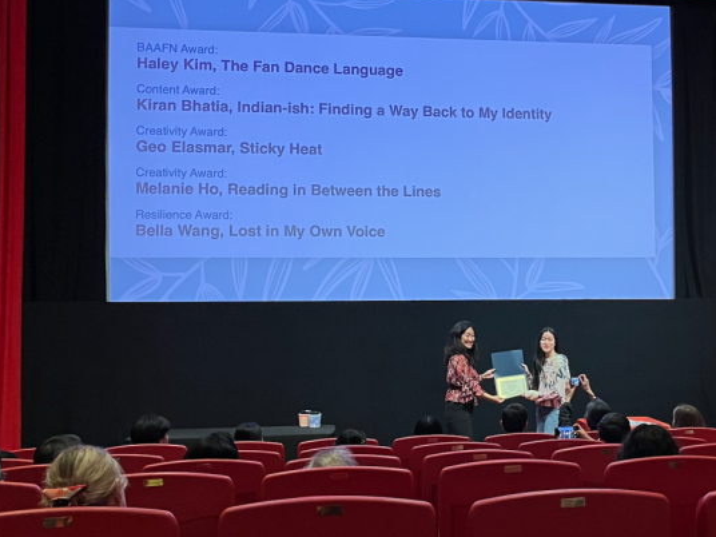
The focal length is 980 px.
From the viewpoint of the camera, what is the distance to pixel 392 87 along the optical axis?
9.57m

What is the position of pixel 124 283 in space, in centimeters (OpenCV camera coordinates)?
(-212, 15, 955)

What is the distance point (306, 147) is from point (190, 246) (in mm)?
1406

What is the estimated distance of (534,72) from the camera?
9.69 m

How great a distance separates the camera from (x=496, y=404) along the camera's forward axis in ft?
31.9

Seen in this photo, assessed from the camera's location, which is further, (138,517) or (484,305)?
(484,305)

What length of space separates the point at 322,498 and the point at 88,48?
8.68 m

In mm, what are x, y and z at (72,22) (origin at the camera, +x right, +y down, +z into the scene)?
(-2634, -2310, 9889)

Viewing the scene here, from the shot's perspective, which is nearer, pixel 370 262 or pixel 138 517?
pixel 138 517

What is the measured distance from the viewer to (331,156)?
31.0 ft

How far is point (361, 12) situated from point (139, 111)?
7.44 ft

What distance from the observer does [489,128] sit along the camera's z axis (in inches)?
378

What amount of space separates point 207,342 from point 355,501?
7.86 meters

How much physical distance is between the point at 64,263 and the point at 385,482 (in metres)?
7.59

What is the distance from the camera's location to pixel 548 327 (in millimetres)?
9651

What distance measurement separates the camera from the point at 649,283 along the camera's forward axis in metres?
9.75

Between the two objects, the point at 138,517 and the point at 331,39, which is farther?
the point at 331,39

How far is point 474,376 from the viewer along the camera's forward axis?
8297mm

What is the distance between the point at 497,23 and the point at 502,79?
57 cm

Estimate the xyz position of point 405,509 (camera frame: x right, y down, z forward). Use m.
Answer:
(0.09, 0.47, 1.90)

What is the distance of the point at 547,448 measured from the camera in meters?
4.24
